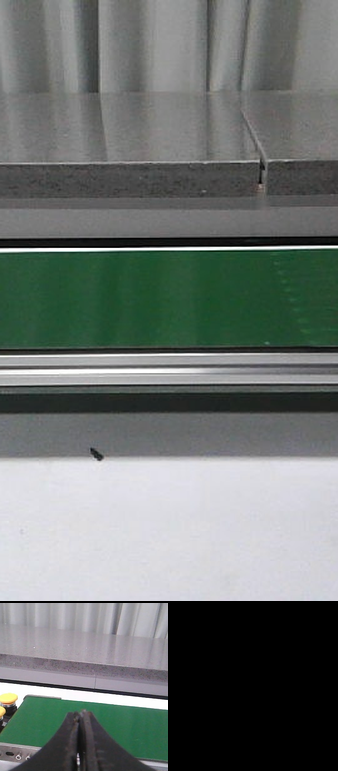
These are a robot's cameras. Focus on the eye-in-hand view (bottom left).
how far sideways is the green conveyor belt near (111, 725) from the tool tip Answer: 6.0 centimeters to the right
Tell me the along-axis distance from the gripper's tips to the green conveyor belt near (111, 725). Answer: 20.2 centimeters
